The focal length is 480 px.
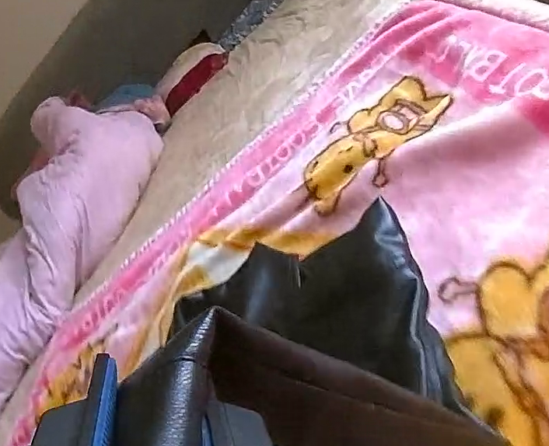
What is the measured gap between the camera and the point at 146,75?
2.030 m

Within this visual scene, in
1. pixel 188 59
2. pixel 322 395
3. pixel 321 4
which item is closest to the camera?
pixel 322 395

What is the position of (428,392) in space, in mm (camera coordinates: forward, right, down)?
(249, 91, 92)

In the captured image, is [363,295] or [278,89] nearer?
[363,295]

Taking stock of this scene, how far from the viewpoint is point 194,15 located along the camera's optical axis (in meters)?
1.916

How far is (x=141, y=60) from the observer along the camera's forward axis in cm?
200.6

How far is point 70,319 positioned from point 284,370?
949 mm

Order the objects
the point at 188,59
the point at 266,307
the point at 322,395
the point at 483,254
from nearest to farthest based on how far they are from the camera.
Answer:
the point at 322,395 < the point at 483,254 < the point at 266,307 < the point at 188,59

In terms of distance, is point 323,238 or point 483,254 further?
point 323,238

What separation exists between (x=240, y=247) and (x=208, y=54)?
1.397 metres

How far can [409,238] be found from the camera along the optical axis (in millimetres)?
394

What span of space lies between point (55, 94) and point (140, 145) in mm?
1035

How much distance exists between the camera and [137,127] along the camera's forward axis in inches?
56.29

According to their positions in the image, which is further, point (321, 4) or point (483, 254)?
point (321, 4)

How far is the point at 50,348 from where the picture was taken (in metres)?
0.907

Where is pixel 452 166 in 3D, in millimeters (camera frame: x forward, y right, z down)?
(404, 160, -50)

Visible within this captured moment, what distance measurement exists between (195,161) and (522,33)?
2.779ft

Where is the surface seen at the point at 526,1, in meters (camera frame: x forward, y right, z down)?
(0.491, 0.332, -0.270)

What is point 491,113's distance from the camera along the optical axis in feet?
1.262

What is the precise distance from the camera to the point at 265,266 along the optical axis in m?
0.466

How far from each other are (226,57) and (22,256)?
3.335 ft

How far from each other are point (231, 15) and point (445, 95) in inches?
64.36

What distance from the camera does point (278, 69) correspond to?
1.135 m
